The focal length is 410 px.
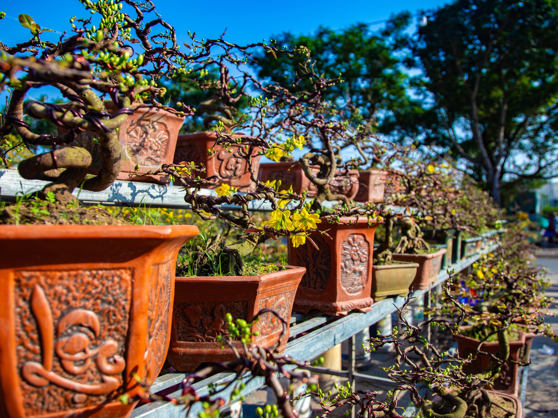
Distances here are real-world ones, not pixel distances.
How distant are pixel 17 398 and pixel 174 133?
113 cm

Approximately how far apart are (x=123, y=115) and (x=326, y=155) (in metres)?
1.21

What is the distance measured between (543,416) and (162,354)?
344cm

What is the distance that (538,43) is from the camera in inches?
524

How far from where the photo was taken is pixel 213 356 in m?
1.00

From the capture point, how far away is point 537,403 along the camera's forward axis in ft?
11.0

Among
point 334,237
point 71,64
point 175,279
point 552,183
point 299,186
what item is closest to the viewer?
point 71,64

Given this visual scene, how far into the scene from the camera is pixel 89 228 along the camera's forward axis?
58 cm

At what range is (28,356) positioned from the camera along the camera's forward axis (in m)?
0.57

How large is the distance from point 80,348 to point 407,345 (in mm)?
4142

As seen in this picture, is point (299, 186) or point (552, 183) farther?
point (552, 183)

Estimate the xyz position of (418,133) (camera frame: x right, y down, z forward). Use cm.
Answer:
(561, -305, 1651)

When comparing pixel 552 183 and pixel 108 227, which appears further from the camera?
pixel 552 183

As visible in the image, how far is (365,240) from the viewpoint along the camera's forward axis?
171cm

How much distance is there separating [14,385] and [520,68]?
16824mm

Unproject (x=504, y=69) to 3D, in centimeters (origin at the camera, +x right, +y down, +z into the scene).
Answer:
(791, -490, 1436)

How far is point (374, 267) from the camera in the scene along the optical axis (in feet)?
6.29

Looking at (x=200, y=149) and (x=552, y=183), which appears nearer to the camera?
(x=200, y=149)

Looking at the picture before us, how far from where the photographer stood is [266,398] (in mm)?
3453

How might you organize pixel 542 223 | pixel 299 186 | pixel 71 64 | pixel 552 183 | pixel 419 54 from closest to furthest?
pixel 71 64
pixel 299 186
pixel 419 54
pixel 542 223
pixel 552 183

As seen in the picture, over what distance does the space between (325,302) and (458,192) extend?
6.25 feet

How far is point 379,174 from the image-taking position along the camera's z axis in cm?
293

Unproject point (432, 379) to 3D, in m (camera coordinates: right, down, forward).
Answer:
(0.54, 0.60, 1.45)
